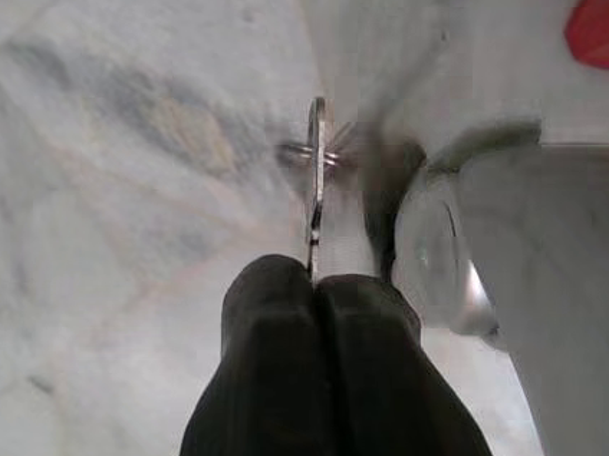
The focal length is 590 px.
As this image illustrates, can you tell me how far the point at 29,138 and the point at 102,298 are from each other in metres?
0.199

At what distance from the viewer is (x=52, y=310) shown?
0.662 metres

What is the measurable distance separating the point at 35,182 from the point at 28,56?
5.45 inches

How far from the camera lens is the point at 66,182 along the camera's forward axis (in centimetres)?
64.4

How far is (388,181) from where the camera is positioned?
2.038 feet

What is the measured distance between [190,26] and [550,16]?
14.30 inches

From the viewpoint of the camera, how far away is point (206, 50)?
0.619m

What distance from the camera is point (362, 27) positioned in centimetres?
60.8

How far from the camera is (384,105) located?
614 mm

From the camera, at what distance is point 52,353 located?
66.8 cm

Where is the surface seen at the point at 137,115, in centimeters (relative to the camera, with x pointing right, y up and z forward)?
(-18.2, 12.2, 63.0)

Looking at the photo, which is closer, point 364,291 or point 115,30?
point 364,291

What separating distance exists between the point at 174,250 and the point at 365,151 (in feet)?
0.768

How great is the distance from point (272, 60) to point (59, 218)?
0.971 ft

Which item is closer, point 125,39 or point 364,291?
point 364,291

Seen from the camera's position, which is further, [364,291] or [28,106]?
[28,106]

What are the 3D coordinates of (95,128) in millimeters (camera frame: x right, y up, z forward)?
(-231, 110, 635)

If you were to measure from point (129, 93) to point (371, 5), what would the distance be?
0.269 meters

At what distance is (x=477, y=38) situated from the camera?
603mm

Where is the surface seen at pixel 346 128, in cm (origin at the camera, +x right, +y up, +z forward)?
(4.3, 10.3, 61.8)

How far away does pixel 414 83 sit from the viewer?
0.610 metres
